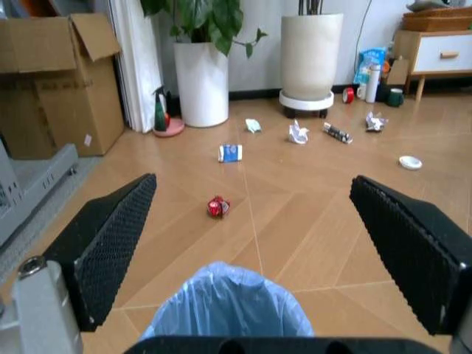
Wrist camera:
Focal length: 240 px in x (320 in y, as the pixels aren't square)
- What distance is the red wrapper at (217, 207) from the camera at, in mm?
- That's 913 mm.
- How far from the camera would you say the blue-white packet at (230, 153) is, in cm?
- Its depth is about 125.3 cm.
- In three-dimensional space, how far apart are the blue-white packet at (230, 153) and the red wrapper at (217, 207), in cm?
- My estimate is 38.9 cm.
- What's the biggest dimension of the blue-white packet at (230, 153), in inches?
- Maybe 4.7 in.
